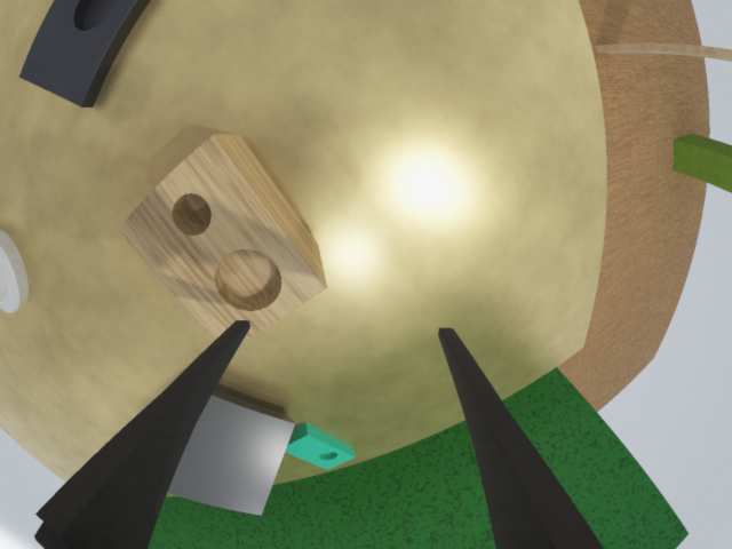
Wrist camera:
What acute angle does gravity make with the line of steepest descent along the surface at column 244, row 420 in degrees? 52 degrees.
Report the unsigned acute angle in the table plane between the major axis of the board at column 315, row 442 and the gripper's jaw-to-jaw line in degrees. 54 degrees.
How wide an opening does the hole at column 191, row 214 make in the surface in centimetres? 2.1 cm.
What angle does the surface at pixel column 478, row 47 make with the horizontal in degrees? 0 degrees.
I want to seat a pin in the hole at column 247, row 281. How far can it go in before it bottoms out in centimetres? 1.3 cm.
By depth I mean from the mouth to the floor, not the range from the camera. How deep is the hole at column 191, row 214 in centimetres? 1.8 cm.
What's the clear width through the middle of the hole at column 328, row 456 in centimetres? 2.4 cm.
